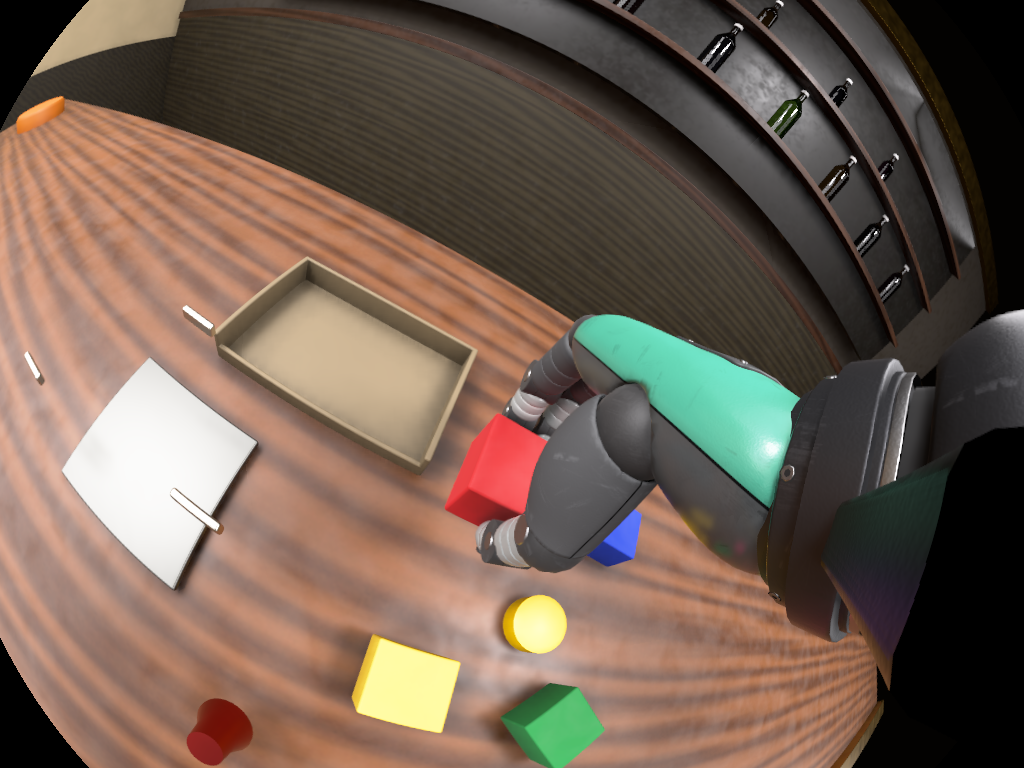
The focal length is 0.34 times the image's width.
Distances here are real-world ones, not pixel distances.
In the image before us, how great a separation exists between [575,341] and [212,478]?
0.876 ft

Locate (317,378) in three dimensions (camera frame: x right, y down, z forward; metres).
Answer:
(-0.178, -0.005, 0.281)

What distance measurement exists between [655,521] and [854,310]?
198.6 centimetres

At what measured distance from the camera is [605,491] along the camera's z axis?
0.311 ft

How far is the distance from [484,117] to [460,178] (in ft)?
1.082

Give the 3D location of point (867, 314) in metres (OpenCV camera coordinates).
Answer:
(2.026, -0.396, 1.180)

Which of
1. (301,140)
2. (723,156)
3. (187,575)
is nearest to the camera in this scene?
(187,575)

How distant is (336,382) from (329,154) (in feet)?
6.155

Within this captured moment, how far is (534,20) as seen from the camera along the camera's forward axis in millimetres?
783

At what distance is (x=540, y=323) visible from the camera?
0.522m

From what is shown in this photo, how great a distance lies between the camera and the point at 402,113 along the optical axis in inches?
48.68

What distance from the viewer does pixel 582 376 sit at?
0.455ft

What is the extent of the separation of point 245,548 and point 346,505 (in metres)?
0.090

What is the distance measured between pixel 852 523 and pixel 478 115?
172.1 cm

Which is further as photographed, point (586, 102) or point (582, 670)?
point (586, 102)

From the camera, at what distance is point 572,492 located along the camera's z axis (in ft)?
0.326

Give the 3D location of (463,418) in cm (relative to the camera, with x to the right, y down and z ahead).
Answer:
(-4.9, 3.5, 34.6)

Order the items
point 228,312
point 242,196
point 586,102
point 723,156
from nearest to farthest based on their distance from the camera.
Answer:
point 228,312 → point 242,196 → point 723,156 → point 586,102

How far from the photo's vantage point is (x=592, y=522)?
101mm

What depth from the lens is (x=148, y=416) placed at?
166 millimetres

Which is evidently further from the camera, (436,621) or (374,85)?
(374,85)

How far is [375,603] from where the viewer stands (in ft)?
0.666

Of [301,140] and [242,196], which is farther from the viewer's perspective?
[301,140]
